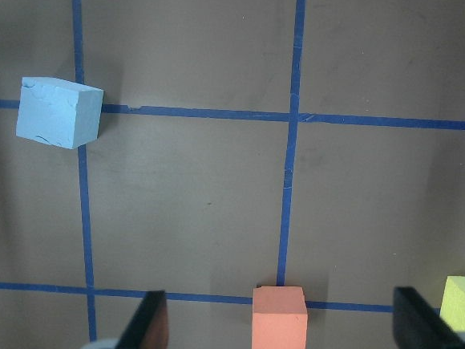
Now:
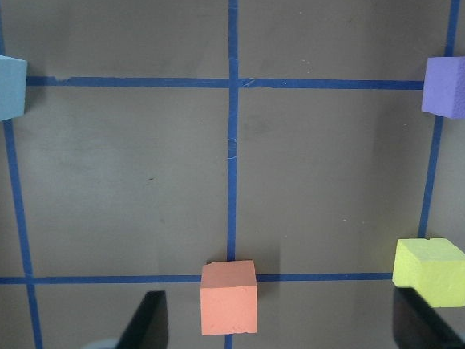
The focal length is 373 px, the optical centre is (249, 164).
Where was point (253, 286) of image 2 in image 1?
[304, 315]
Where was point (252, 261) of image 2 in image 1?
[301, 288]
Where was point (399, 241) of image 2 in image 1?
[449, 277]
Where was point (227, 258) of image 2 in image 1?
[276, 283]
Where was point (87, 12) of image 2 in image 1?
[162, 47]
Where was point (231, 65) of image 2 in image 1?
[292, 100]
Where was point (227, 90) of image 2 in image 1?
[287, 123]
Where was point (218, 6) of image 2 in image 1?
[284, 45]
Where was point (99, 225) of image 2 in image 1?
[157, 244]
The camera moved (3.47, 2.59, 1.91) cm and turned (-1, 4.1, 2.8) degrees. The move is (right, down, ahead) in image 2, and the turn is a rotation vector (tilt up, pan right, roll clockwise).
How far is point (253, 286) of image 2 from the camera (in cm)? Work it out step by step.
In image 1: (304, 315)
Lens distortion: small
With the camera's turn undone = (304, 315) rotated by (1, -4.1, -2.8) degrees = (284, 304)
Disparity in x = 284 − 253 = 31 px
Pixels from centre = 284 − 249 = 35 px
Depth = (focal length × move right − pixels from centre × move ahead) / disparity = (373 × 3.47 − 35 × 1.91) / 31 = (1294.31 − 66.85) / 31 = 1227.46 / 31 = 39.6 cm
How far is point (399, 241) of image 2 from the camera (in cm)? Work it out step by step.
In image 1: (449, 277)
Lens distortion: small
With the camera's turn undone = (449, 277) rotated by (1, -4.1, -2.8) degrees = (420, 257)
Disparity in x = 420 − 399 = 21 px
Pixels from centre = 420 − 249 = 171 px
Depth = (focal length × move right − pixels from centre × move ahead) / disparity = (373 × 3.47 − 171 × 1.91) / 21 = (1294.31 − 326.61) / 21 = 967.7 / 21 = 46.1 cm
